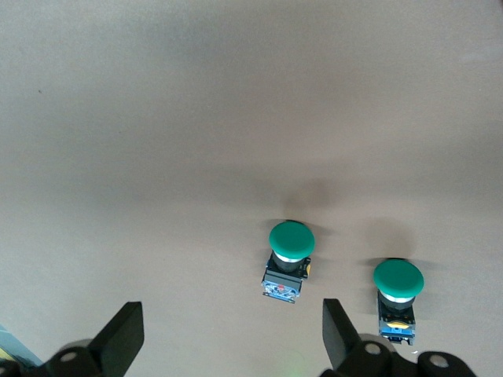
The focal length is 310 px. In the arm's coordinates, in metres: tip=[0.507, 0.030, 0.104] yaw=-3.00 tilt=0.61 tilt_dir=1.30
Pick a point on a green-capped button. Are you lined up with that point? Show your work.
Green-capped button: pixel (398, 279)
Where the gripper would land if it went straight down: (277, 186)
Offset right in the picture ≈ 0.108 m
Offset up in the picture ≈ -0.060 m
Picture right, in the arm's axes = (cos(yaw), sin(yaw)) = (cos(-3.00), sin(-3.00)) = (-0.990, -0.141)
Picture up, in the arm's axes = (-sin(yaw), cos(yaw)) = (0.141, -0.990)
Move = offset right × picture right + offset up × picture up = 0.108 × (-0.990, -0.141) + (-0.060) × (0.141, -0.990) = (-0.115, 0.044) m
Goal = tip + move = (0.507, 0.030) + (-0.115, 0.044) = (0.392, 0.074) m
Distance to move = √((-0.115)² + 0.044²) = 0.123 m
Lined up (within 0.02 m)? 0.123 ≥ 0.02, so no
